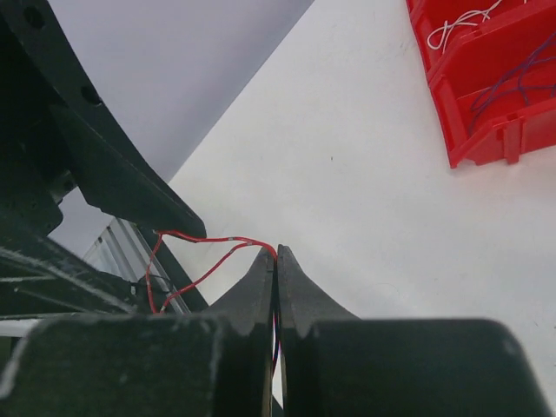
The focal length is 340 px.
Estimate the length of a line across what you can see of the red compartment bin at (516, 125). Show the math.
True size ≈ 13.4 cm
Opposite edges: (490, 24), (502, 158)
Size in pixels = √((502 − 490)² + (158 − 24)²) = 135 px
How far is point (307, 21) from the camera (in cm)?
66.1
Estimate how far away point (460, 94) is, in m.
0.40
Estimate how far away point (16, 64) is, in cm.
13.6
